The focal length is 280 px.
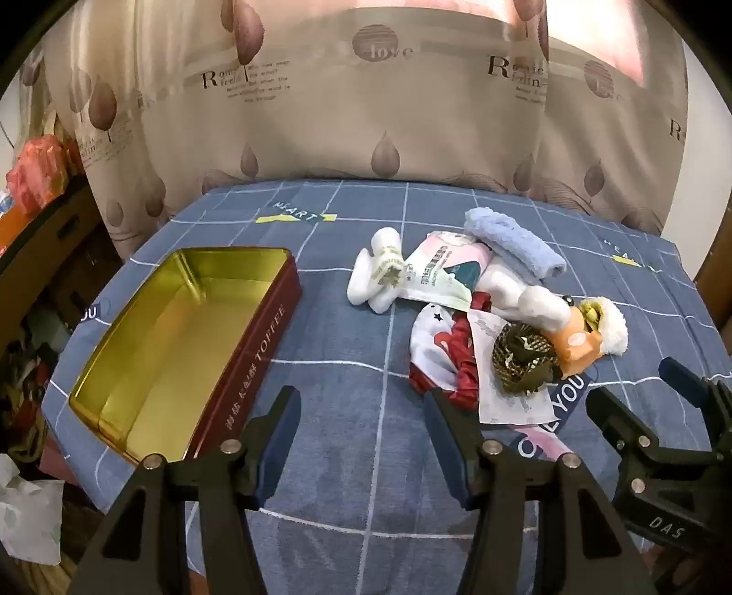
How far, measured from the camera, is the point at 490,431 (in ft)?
0.58

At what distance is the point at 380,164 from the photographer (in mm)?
457

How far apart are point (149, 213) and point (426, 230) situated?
2.469ft

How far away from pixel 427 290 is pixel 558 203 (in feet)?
1.50

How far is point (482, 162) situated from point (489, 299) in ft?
1.13

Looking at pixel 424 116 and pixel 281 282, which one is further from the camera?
pixel 424 116

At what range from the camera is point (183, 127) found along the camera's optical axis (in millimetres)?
416

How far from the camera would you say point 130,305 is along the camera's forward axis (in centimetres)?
22.8

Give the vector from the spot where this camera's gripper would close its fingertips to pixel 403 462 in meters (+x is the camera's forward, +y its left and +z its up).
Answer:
(0.037, -0.028, -0.063)

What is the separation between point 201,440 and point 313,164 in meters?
0.50

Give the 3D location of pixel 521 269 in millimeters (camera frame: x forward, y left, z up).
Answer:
(234, -152, 43)

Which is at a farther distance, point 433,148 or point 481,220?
point 433,148

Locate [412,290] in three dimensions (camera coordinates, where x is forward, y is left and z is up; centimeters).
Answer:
(25.8, -4.8, 2.3)

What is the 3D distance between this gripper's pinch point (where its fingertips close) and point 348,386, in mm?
83

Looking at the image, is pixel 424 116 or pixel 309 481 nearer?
pixel 309 481

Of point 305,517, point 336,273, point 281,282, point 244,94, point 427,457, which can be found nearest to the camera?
point 305,517

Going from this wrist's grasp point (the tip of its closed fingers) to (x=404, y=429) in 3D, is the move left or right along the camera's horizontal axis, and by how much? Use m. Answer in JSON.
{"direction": "right", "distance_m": 0.031}

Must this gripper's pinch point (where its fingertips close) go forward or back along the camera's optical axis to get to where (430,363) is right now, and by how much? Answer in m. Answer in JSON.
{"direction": "forward", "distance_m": 0.056}

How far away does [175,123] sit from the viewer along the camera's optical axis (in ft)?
1.32

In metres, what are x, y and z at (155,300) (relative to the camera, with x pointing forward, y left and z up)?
(0.264, 0.241, 0.017)

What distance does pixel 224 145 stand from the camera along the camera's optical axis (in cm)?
46.8

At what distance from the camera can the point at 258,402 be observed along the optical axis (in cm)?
20.5

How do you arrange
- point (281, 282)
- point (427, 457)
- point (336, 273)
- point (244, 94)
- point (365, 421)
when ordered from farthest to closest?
point (244, 94) → point (336, 273) → point (281, 282) → point (365, 421) → point (427, 457)

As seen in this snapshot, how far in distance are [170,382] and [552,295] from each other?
0.34 metres

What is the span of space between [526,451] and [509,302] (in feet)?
0.43

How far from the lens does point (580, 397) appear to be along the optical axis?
0.19 metres

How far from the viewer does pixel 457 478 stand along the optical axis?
0.222 feet
